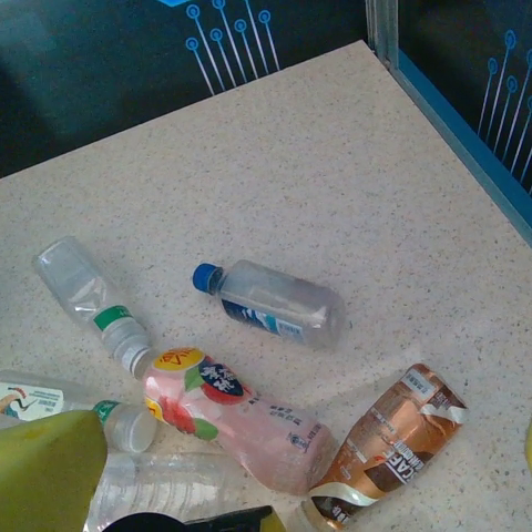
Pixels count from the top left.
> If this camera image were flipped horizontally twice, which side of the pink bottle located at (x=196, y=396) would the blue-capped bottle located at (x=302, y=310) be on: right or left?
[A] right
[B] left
A
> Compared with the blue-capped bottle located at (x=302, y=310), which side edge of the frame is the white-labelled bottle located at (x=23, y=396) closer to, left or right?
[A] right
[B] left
B
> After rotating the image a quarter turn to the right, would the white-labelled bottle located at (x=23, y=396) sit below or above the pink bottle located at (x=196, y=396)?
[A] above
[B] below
A
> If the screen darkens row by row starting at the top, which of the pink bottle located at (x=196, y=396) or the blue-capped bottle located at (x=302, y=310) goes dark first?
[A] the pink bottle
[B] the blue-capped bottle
B
